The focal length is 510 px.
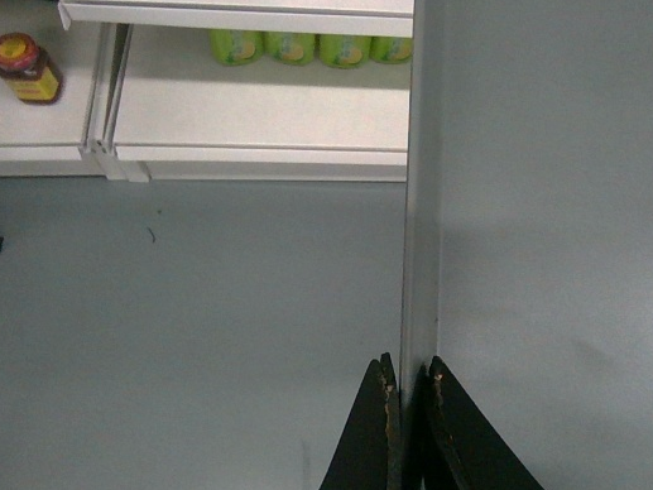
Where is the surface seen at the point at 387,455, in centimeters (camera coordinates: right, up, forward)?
(0.9, -3.0, 7.0)

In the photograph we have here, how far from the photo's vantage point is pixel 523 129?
0.381 ft

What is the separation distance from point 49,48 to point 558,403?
3.693ft

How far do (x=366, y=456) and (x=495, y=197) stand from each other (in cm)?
6.7

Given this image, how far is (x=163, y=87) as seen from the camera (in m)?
0.964

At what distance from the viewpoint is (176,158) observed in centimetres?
92.2

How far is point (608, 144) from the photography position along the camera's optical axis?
0.114 m

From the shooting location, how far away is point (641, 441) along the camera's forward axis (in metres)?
0.097

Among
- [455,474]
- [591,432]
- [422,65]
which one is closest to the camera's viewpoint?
[455,474]

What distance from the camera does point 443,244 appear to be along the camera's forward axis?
111mm

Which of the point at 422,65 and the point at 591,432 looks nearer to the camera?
the point at 591,432

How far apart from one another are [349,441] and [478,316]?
0.046m

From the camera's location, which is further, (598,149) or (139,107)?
(139,107)

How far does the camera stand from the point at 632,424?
0.098 m

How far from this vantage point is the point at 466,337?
0.105m

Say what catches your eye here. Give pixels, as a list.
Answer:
- grey floor (167, 352)

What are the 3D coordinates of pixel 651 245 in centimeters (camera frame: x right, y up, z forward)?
(7.1, 0.0, 10.7)

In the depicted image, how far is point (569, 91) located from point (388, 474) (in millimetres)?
97
